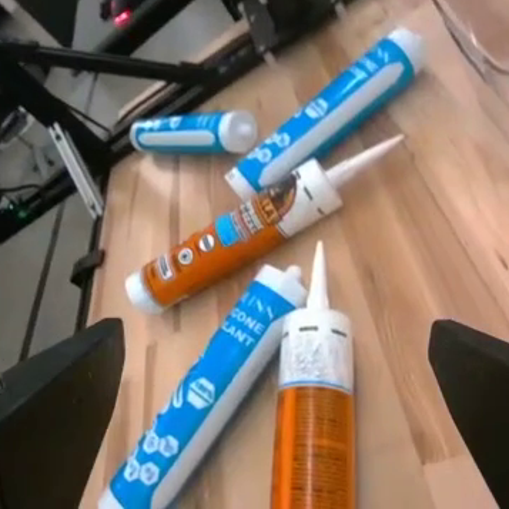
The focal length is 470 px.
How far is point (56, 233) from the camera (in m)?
2.793
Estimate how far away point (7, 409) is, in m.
0.064
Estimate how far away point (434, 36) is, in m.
0.461
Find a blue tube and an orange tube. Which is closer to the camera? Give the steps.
Blue tube: pixel (203, 395), depth: about 32.9 cm
Orange tube: pixel (311, 409), depth: about 27.1 cm
Compare the depths: 27.1 < 32.9
Answer: orange tube
